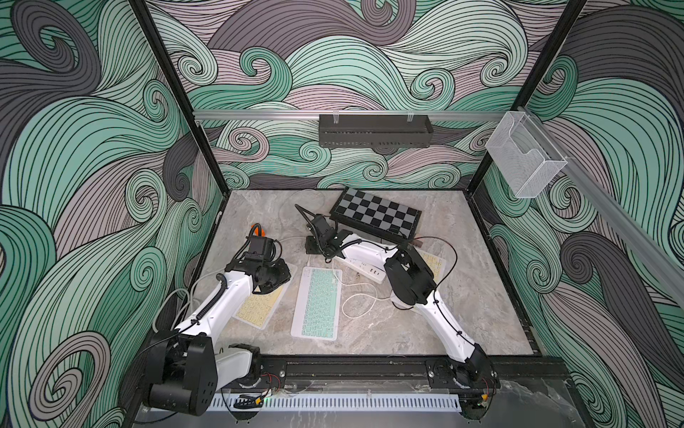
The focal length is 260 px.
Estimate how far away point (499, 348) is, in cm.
79.9
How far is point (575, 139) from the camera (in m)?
0.739
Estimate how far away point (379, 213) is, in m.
1.102
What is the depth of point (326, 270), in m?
0.966
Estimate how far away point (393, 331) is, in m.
0.833
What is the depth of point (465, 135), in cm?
106.7
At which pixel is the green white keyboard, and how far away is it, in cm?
(316, 316), 85.5 cm
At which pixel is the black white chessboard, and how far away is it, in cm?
(354, 207), 112.1 cm
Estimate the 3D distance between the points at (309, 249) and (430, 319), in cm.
45.1
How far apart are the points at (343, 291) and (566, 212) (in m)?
0.732
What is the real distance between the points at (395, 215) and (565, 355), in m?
0.678
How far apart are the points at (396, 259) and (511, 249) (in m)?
0.648
